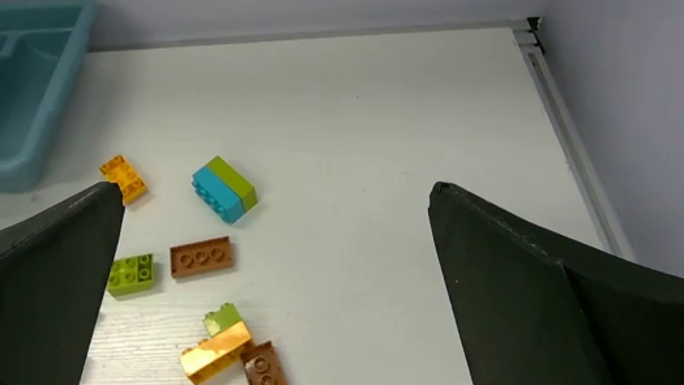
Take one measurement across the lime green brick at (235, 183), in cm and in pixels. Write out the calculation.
True size ≈ 6.7 cm
Edges: (214, 159), (254, 204)
Size in the image = √((254 − 214)² + (204 − 159)²) = 60 px
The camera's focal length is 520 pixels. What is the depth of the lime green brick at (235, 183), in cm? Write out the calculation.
Depth = focal length × true size ÷ size in the image = 520 × 6.7 ÷ 60 = 58.1 cm
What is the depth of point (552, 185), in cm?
55.0
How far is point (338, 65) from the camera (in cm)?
70.1
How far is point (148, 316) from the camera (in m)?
0.503
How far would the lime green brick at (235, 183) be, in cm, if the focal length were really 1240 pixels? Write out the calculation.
Depth = focal length × true size ÷ size in the image = 1240 × 6.7 ÷ 60 = 138.5 cm
